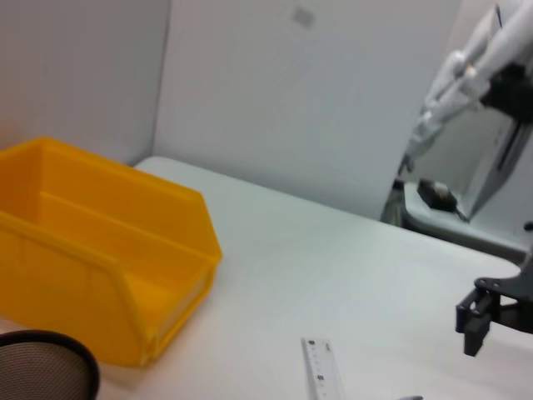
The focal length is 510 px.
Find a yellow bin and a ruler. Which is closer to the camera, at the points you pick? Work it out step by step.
Yellow bin: pixel (100, 267), depth ≈ 37.9 cm
Ruler: pixel (323, 370), depth ≈ 47.6 cm
Depths: 37.9 < 47.6
Closer to the camera: yellow bin
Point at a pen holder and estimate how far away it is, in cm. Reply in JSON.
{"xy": [42, 367], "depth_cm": 32.8}
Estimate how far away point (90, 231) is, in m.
0.535
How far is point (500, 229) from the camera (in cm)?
199.8
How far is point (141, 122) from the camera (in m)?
0.803
